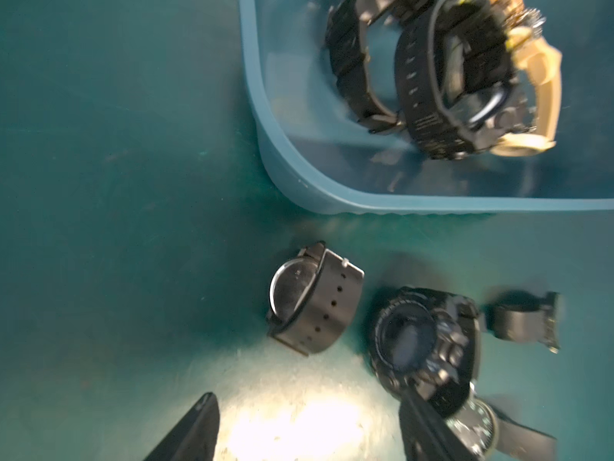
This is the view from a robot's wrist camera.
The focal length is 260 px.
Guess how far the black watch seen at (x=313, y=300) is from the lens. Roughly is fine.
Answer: It's roughly 0.11 m from the lens.
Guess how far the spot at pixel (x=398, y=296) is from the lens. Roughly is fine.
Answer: It's roughly 0.16 m from the lens.
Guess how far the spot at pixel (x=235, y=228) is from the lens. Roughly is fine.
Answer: It's roughly 0.15 m from the lens.
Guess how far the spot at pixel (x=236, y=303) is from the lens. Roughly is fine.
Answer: It's roughly 0.14 m from the lens.
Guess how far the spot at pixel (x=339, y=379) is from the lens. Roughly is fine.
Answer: It's roughly 0.16 m from the lens.
